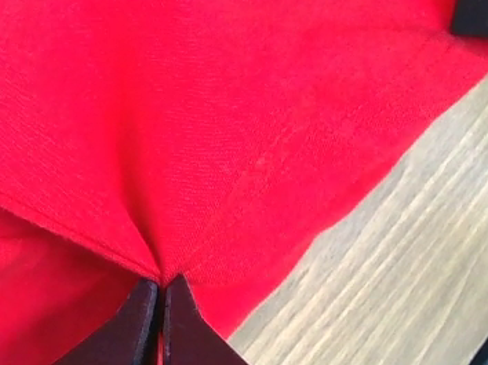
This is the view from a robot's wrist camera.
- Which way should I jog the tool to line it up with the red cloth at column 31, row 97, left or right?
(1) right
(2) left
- (2) left
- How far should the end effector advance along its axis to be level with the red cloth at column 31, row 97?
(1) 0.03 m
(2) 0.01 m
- (1) 0.03 m
